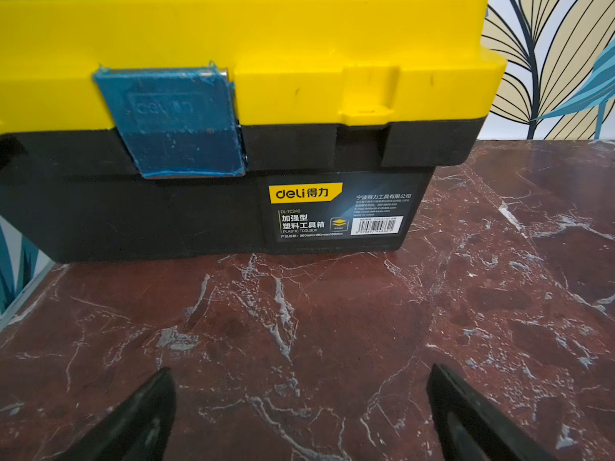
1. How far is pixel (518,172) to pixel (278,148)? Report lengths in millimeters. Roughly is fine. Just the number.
354
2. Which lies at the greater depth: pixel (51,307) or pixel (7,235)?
pixel (7,235)
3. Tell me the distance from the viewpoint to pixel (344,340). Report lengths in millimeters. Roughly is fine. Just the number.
197
